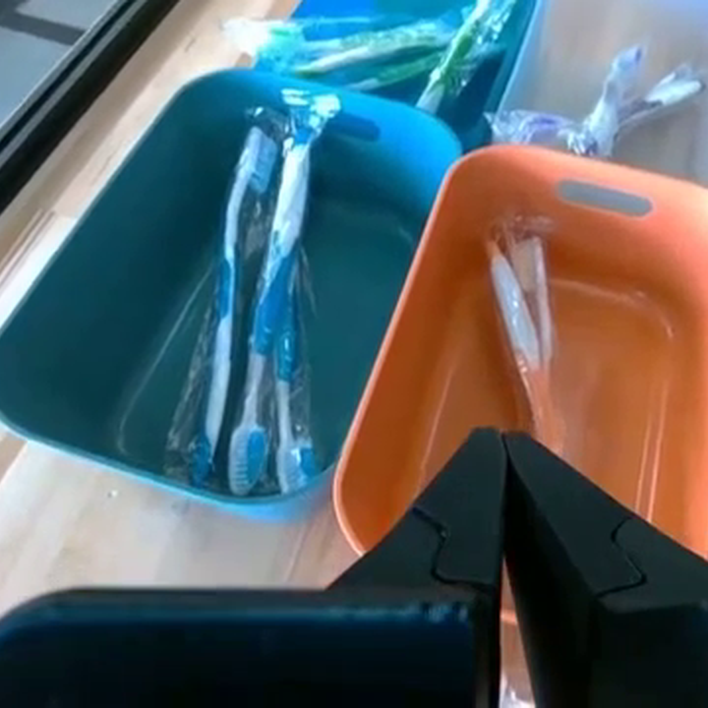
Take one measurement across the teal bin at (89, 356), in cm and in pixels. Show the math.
Real size ≈ 20.4 cm
Edges: (138, 474), (290, 79)
Size in pixels = √((290 - 138)² + (474 - 79)²) = 423 px
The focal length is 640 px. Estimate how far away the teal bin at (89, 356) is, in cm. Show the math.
Distance = focal length × real size / size in pixels = 640 × 20.4 / 423 = 30.9 cm
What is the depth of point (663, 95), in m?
0.394
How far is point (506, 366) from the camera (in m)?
0.325
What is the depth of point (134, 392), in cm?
30.7
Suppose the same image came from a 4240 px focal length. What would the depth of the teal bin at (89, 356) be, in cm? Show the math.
Distance = focal length × real size / size in pixels = 4240 × 20.4 / 423 = 204.5 cm
